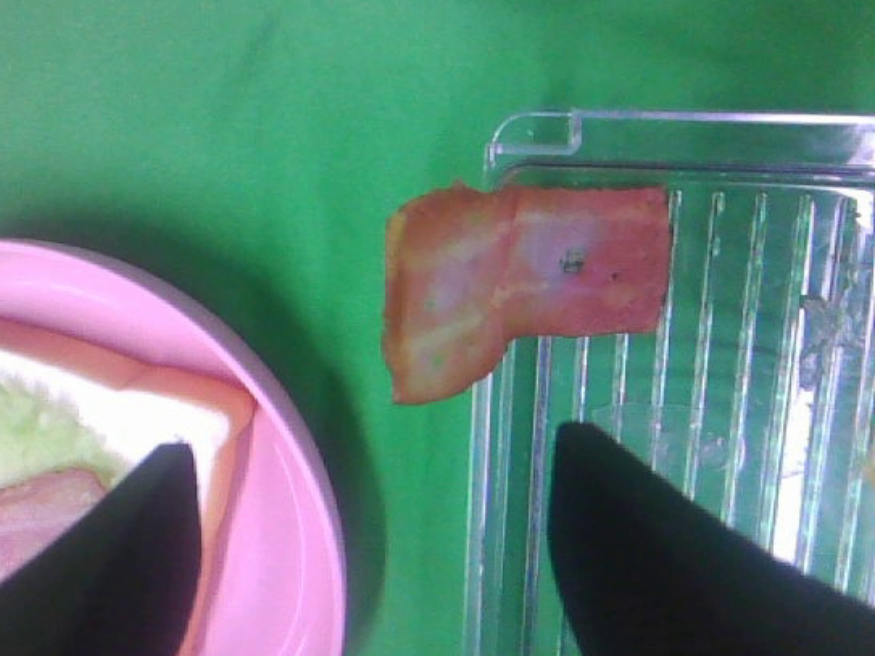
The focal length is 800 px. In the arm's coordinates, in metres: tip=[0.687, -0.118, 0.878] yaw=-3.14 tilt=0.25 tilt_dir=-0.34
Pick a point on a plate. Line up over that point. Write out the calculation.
Plate: at (274, 626)
Going straight down, the gripper lands at: (404, 383)
Offset right in the picture ≈ -0.053 m
Offset up in the picture ≈ -0.125 m
Picture right, in the arm's axes = (cos(yaw), sin(yaw)) = (cos(-3.14), sin(-3.14)) = (-1.000, -0.002)
Picture up, in the arm's axes = (-sin(yaw), cos(yaw)) = (0.002, -1.000)
Move = offset right × picture right + offset up × picture up = -0.053 × (-1.000, -0.002) + (-0.125) × (0.002, -1.000) = (0.053, 0.125) m
Target = tip + move = (0.687, -0.118) + (0.053, 0.125) = (0.740, 0.007) m
Length of the move = √(0.053² + 0.125²) = 0.136 m
Lined up to begin with (within 0.02 m)? 0.136 ≥ 0.02, so no
